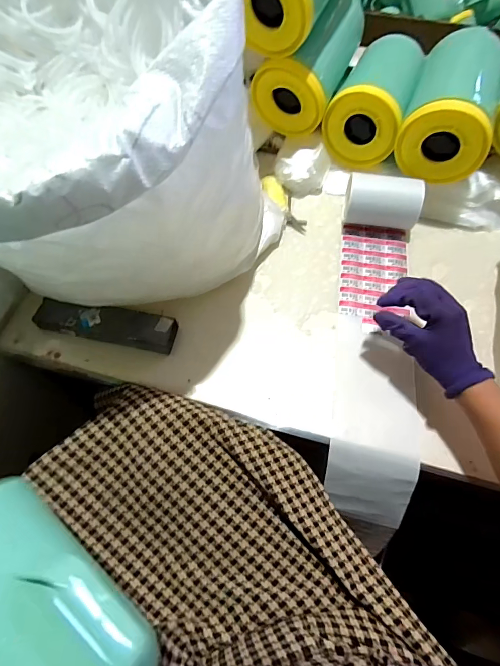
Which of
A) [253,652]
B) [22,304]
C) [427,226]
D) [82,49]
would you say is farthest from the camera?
[427,226]

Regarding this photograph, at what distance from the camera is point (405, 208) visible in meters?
0.598

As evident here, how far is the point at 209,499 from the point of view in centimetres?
42.7

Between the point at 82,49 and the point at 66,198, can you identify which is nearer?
the point at 66,198

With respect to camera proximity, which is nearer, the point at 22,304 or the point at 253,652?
the point at 253,652

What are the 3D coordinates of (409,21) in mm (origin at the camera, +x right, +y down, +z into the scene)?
(483, -941, 1149)

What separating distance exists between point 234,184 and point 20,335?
14.82 inches

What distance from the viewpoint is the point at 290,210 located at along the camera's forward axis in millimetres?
671

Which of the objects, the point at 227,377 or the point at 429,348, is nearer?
the point at 429,348

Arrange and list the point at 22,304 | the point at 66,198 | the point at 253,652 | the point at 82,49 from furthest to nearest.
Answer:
the point at 22,304 → the point at 82,49 → the point at 253,652 → the point at 66,198

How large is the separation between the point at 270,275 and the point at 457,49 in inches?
18.91

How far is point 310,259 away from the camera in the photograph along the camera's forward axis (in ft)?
2.043

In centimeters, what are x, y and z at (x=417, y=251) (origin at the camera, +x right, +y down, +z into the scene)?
(27.7, -13.5, 62.8)

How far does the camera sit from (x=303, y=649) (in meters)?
0.351

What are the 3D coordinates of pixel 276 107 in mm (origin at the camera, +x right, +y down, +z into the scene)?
(47, -393, 662)

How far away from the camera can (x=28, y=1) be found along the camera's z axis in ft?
1.333

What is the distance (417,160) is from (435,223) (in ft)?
0.372

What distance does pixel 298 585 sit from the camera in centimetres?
40.4

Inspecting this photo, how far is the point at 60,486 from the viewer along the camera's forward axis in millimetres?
431

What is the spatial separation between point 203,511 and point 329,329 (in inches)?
11.71

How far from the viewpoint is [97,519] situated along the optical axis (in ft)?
1.412

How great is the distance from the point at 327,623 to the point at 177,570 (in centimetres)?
16.4

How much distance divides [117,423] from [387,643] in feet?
1.169
